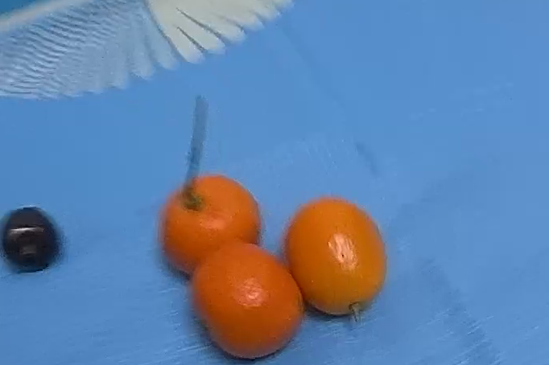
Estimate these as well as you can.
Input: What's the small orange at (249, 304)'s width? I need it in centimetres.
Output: Somewhere near 3.1 centimetres.
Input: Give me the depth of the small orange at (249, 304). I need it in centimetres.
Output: That's 18.3 centimetres.
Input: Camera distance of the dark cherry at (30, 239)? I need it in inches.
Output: It's about 9.2 inches away.
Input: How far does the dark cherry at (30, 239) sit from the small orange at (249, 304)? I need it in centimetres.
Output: That's roughly 10.4 centimetres.
